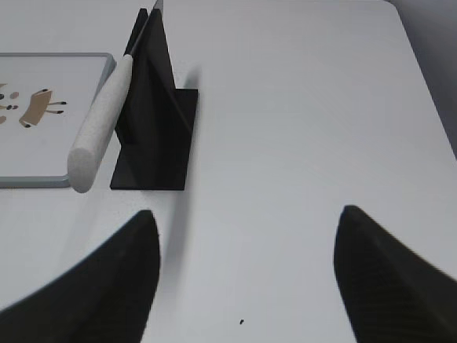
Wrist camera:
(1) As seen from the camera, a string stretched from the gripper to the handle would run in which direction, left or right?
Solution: left
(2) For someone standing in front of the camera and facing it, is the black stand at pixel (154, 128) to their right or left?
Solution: right
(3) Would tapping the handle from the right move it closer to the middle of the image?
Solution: no
